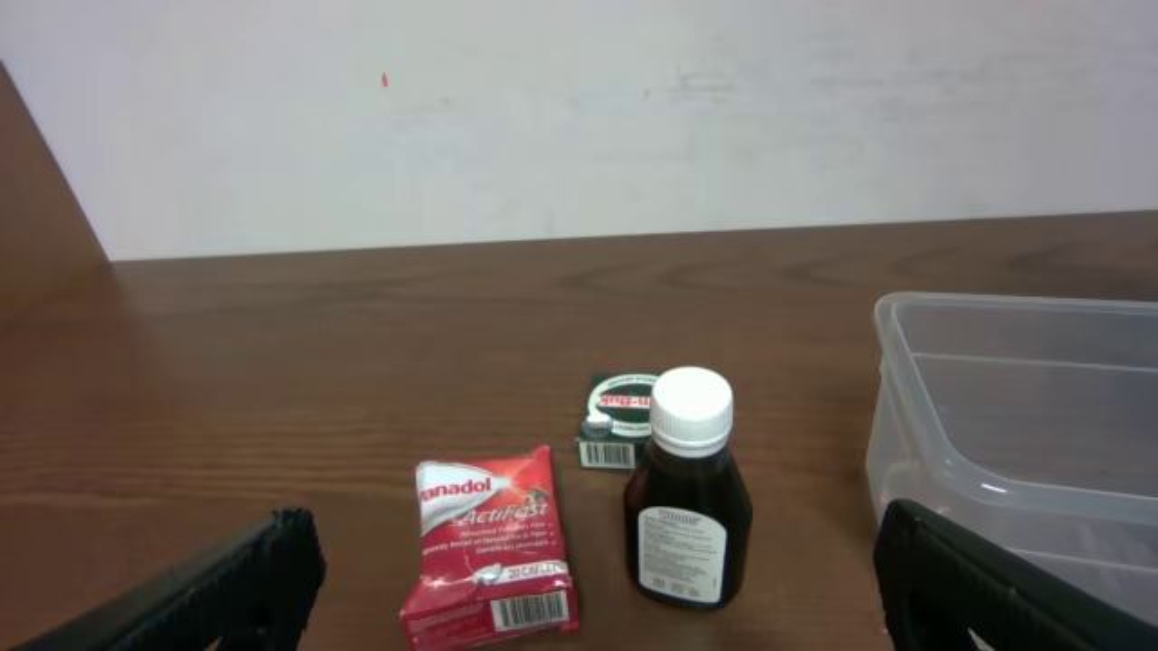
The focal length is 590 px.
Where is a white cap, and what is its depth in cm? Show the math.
Position in the image: (690, 391)
Endpoints: (691, 367), (691, 456)
Span in the image = 456 - 367 = 89 px
Actual span ≈ 3.3 cm
Depth = focal length · actual span / span in the image = 590 · 3.3 / 89 = 21.9 cm
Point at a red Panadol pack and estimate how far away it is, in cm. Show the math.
Position in the image: (493, 594)
Endpoints: (422, 557), (562, 539)
Span in the image = √((562 - 422)² + (557 - 539)²) = 141 px
Actual span ≈ 5.9 cm
Depth = focal length · actual span / span in the image = 590 · 5.9 / 141 = 24.7 cm
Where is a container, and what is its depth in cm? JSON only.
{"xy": [1015, 442], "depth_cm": 32.4}
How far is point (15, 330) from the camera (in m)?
0.53
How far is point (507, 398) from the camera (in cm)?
39.7
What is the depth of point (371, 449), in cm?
36.2
